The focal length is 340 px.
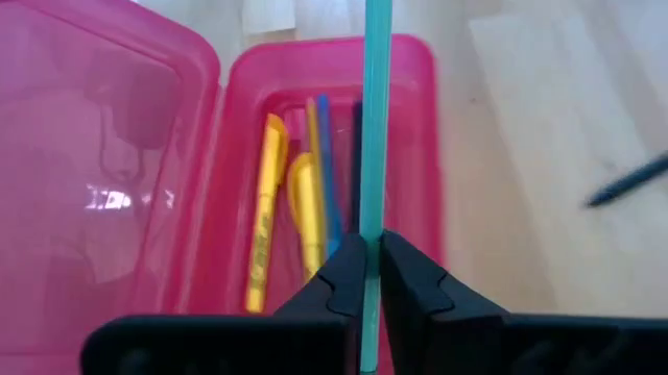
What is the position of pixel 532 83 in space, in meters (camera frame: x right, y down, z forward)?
(0.146, -0.081, 0.251)

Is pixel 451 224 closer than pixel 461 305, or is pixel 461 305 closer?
pixel 461 305

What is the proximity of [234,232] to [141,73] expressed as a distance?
0.391ft

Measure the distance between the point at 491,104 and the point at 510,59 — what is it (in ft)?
0.146

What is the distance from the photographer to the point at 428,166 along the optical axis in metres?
0.233

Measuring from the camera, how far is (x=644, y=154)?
22.6 centimetres

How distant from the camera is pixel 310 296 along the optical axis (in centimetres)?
6.5

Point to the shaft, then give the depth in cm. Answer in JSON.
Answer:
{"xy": [372, 225], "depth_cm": 9.8}

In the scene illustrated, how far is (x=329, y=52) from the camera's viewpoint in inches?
9.16

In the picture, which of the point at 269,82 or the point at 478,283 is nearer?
the point at 478,283

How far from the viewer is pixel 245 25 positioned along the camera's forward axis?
0.288 meters

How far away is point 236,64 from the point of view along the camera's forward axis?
0.230 metres

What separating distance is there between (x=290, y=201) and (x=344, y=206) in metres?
0.037

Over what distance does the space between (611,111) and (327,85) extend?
205mm

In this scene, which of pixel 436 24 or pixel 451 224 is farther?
pixel 436 24

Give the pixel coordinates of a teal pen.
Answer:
(373, 124)

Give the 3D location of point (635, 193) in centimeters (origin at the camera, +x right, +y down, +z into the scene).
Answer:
(19.4, 0.1, 21.8)

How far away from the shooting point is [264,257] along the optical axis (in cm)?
21.3

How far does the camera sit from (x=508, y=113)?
0.244 m
